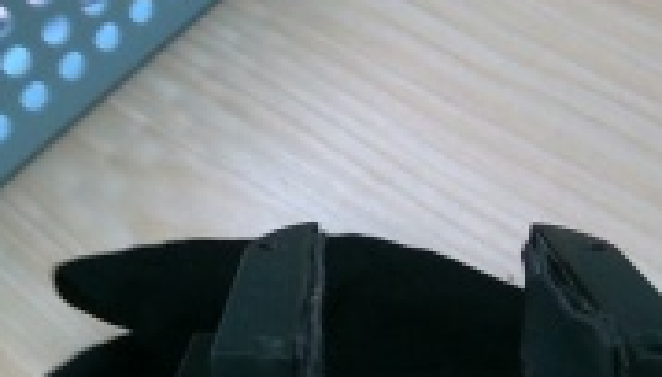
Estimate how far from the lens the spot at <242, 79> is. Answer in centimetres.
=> 27.6
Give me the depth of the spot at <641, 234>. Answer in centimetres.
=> 23.5
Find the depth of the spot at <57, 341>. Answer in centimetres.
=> 22.5
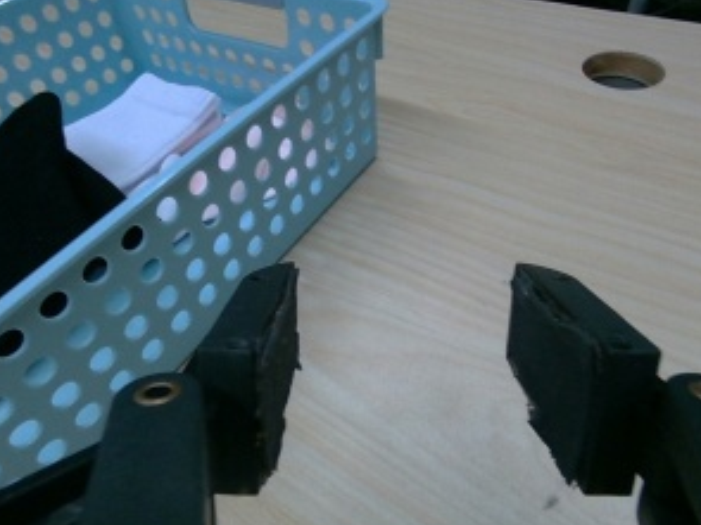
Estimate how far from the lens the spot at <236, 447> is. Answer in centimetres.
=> 7.3
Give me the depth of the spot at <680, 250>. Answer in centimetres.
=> 22.7
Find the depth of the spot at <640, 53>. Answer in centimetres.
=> 34.2
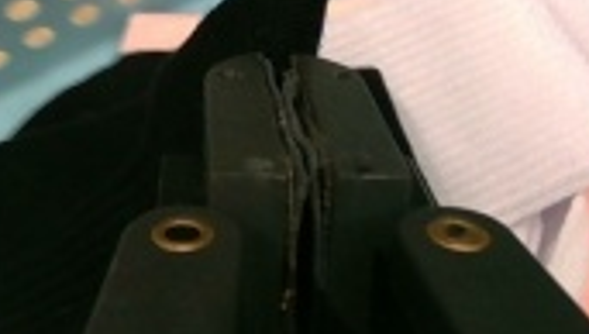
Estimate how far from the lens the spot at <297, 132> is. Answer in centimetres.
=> 9.4
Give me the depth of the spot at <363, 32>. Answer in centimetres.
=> 20.3
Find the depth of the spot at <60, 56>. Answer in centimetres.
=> 22.4
